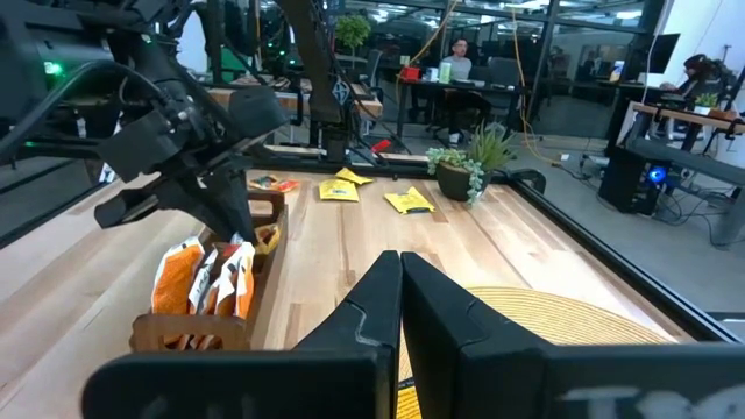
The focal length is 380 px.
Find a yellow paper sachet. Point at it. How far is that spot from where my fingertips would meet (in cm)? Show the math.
Where the fingertips would meet: pixel (407, 273), depth: about 10.9 cm
Yellow paper sachet: pixel (338, 190), depth: about 65.3 cm
Forward = object depth - fingertip depth = 65.3 - 10.9 = 54.4 cm
Right of the fingertips: about -6.6 cm
Down from the fingertips: about -5.0 cm
Distance = sqrt(forward^2 + right^2 + down^2) = sqrt(54.4^2 + (-6.6)^2 + (-5.0)^2) = 55.0 cm
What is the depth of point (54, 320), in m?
0.324
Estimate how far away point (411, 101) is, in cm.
445.4
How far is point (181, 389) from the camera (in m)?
0.034
